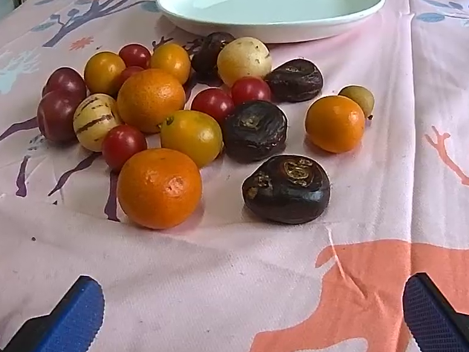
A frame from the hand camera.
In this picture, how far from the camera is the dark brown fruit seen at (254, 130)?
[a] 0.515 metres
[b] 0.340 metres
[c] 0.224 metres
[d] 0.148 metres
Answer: c
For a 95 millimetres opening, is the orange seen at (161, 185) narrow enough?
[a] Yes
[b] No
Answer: a
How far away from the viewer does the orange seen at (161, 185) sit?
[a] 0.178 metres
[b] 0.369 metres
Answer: a
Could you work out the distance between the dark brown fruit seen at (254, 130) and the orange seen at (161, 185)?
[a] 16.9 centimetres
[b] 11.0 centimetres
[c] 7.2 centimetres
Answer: c
